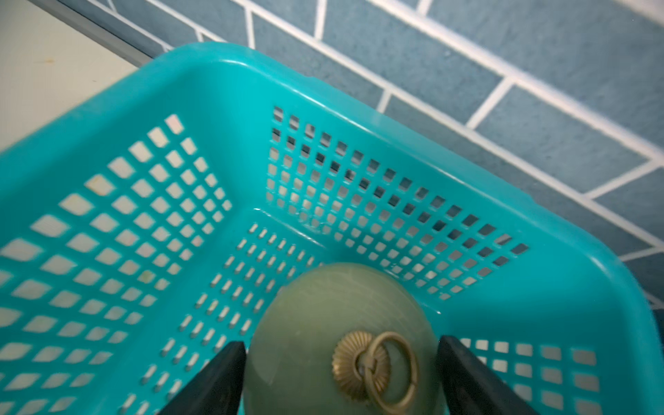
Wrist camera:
1. Measure the sideways offset of the teal basket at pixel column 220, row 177 from the jaws.
left 8.0 centimetres
